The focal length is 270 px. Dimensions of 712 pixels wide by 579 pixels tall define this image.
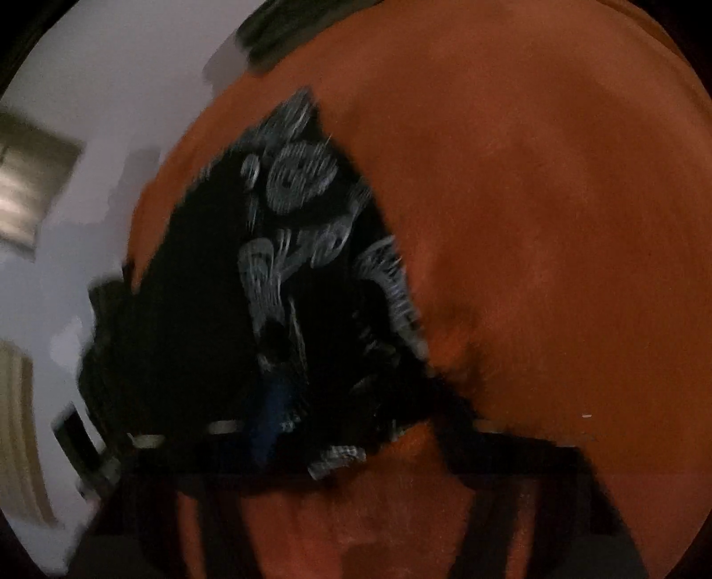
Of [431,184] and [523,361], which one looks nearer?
[523,361]

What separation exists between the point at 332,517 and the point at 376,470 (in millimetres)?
45

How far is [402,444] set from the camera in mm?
102

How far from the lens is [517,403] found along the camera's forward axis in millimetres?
85

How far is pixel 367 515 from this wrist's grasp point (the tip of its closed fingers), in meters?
0.075

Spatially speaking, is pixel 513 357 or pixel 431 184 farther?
pixel 431 184

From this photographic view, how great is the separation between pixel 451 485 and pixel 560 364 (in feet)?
0.213

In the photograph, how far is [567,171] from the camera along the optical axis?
0.086 meters

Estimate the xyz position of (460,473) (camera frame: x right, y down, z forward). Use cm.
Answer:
(3.1, 5.1, 6.5)

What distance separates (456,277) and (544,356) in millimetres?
49

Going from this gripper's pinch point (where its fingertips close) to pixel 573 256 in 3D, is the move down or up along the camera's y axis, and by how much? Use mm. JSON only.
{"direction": "up", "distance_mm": 54}

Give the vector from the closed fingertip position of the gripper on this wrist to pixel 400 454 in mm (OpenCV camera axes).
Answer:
(19, 30, -26)

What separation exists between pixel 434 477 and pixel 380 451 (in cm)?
2.7

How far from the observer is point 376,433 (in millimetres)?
102

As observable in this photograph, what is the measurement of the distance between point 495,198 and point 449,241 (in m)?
0.030

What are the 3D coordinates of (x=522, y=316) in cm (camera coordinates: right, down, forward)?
(6.5, 0.6, 9.2)

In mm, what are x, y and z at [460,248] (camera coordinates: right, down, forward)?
(46, -22, 112)

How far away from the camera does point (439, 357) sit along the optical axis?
0.353ft

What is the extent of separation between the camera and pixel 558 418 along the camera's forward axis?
0.242 feet

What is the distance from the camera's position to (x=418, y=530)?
0.293 ft

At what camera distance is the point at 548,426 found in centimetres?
7.5

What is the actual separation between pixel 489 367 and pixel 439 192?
0.083 metres

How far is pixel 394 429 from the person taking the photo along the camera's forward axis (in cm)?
10.1
